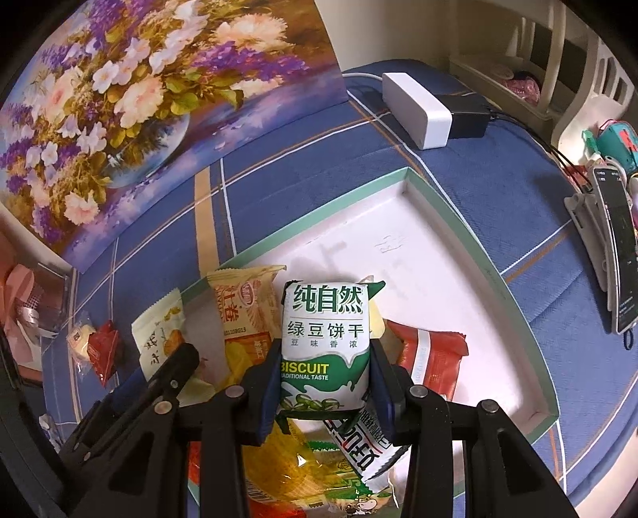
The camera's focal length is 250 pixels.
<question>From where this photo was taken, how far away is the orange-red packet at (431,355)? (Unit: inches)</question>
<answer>roughly 5.3 in</answer>
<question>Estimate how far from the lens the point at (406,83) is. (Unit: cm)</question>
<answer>roughly 19.5 cm</answer>
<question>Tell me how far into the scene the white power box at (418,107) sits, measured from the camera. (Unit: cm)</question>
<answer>roughly 18.1 cm</answer>
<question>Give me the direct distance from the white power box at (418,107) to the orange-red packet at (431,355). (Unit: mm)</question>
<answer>roughly 220 mm</answer>
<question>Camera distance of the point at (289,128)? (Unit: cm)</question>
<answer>roughly 27.5 cm</answer>
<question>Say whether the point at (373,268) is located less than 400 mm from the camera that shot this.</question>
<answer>yes</answer>
